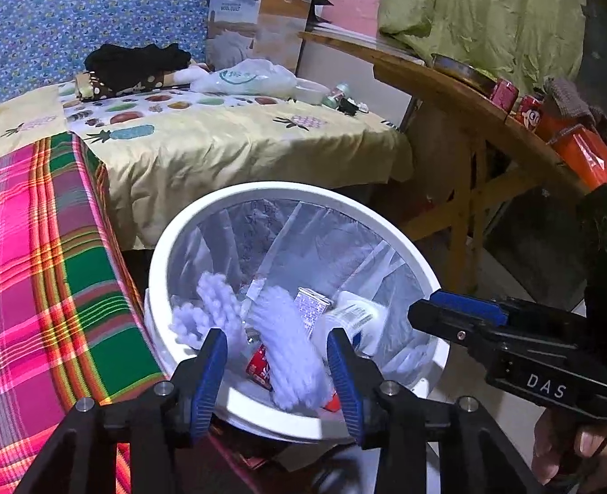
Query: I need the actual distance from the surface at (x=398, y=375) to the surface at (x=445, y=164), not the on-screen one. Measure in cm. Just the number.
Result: 97.1
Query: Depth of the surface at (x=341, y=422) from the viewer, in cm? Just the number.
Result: 12.4
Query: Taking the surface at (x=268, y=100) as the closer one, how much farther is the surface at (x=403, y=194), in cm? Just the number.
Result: 21.3
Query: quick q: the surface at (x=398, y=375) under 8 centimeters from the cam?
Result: No
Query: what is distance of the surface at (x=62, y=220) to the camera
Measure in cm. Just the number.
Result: 17.1
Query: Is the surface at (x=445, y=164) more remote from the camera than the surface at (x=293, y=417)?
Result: Yes
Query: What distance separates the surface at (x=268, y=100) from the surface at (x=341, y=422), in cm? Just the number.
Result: 98.2
